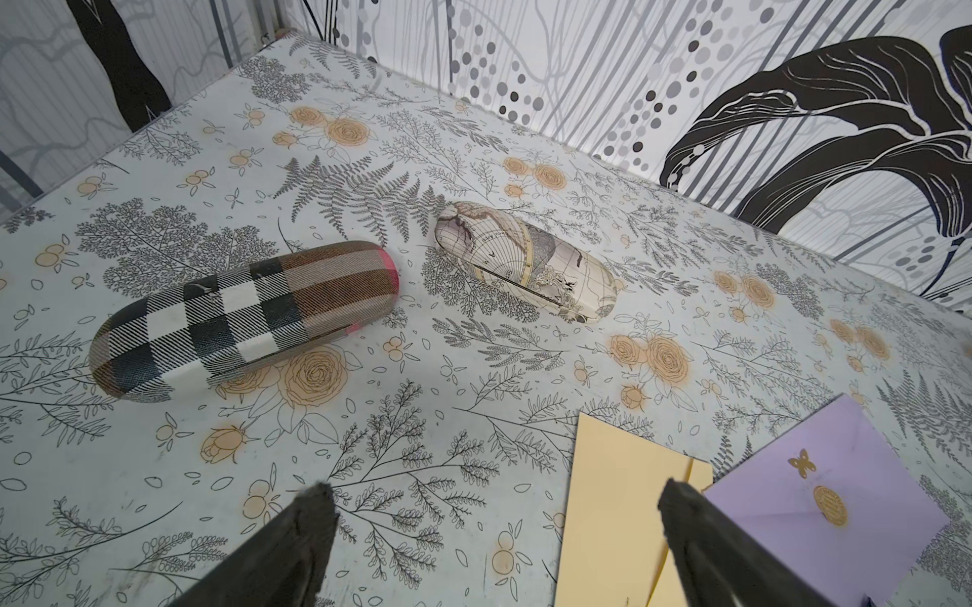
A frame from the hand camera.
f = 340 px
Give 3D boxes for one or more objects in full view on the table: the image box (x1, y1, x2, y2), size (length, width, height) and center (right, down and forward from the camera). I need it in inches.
1. plaid glasses case: [89, 241, 398, 402]; [6.0, 2.2, 1.5]; [-5.2, 0.3, 8.5] in
2. beige patterned glasses case: [435, 201, 618, 324]; [5.9, 2.0, 1.6]; [1.2, -1.0, 11.1] in

